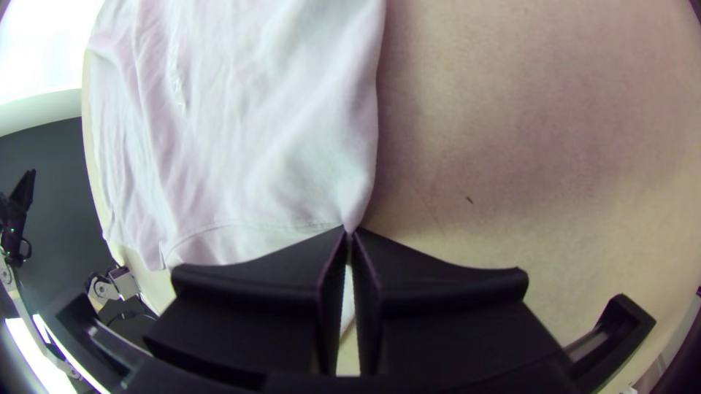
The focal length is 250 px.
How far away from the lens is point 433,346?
0.101 ft

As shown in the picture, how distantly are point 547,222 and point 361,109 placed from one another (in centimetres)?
9.2

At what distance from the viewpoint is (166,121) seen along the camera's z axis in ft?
0.52

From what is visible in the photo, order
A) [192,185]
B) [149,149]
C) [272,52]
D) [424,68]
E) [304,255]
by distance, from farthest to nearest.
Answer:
[149,149]
[192,185]
[272,52]
[424,68]
[304,255]

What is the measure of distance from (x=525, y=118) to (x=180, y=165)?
20.7 centimetres

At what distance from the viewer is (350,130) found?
9.5cm

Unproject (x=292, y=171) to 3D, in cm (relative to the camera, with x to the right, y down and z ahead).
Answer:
(-2.5, 0.2, 11.0)

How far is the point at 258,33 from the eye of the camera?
11.1 centimetres

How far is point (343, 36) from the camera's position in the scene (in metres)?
0.10

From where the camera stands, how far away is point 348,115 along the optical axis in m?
0.09

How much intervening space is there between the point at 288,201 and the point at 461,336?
0.10m

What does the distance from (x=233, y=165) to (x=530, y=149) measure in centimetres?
14.8

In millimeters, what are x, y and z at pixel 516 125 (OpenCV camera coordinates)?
(64, -16, 79)

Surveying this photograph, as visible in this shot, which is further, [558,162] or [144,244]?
[144,244]

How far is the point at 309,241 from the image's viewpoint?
0.08m

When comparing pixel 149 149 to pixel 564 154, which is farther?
pixel 149 149

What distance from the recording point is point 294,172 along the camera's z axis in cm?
11.0

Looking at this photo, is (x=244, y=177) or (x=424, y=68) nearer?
(x=424, y=68)

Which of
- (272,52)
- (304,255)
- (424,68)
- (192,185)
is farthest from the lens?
(192,185)

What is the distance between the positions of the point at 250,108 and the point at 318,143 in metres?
0.05

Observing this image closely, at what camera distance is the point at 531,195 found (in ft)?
0.27

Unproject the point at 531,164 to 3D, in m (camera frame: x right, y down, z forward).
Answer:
(0.072, -0.001, 0.080)

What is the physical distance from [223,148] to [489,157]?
0.14m
